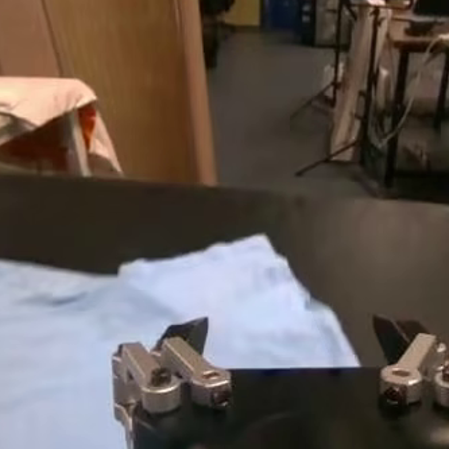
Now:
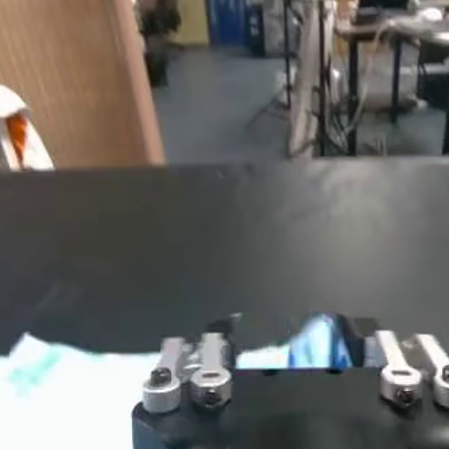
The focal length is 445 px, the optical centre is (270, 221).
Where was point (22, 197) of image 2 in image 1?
[111, 206]
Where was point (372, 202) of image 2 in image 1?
[399, 248]
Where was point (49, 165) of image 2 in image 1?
[111, 154]
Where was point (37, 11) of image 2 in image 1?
[108, 2]
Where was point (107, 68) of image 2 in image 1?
[166, 58]
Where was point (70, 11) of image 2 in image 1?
[139, 3]
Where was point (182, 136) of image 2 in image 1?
[227, 123]
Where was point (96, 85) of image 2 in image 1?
[155, 74]
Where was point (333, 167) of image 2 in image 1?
[370, 208]
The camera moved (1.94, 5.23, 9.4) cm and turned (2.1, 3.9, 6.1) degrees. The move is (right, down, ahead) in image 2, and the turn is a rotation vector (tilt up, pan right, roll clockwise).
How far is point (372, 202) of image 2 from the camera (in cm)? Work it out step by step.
In image 1: (399, 248)
Lens distortion: small
Corrected for the turn = (399, 248) rotated by (-2.1, -3.9, -6.1) degrees = (370, 252)
Disparity in y = 252 − 202 = 50 px
Pixels from centre = 252 − 221 = 31 px
Depth = (focal length × move down − pixels from centre × move ahead) / disparity = (445 × 5.23 − 31 × 9.4) / 50 = (2327.35 − 291.4) / 50 = 2035.95 / 50 = 40.7 cm
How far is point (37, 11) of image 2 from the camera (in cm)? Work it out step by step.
In image 1: (108, 2)
Lens distortion: small
Corrected for the turn = (108, 2) rotated by (-2.1, -3.9, -6.1) degrees = (54, 36)
Disparity in y = 36 − 11 = 25 px
Pixels from centre = 36 − 221 = -185 px
Depth = (focal length × move down − pixels from centre × move ahead) / disparity = (445 × 5.23 − (-185) × 9.4) / 25 = (2327.35 − (-1739)) / 25 = 4066.35 / 25 = 162.7 cm
